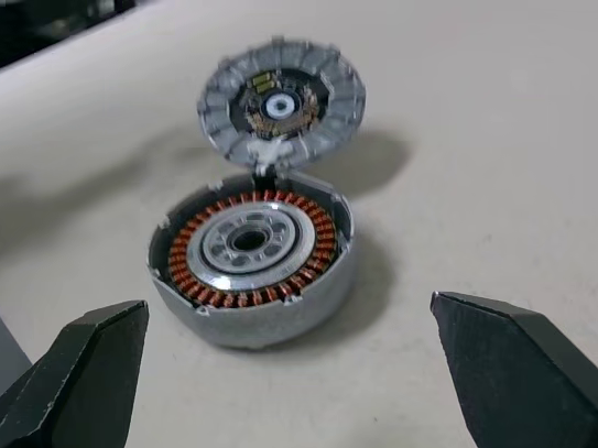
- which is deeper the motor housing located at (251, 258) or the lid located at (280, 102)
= lid
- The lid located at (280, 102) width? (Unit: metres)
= 0.090
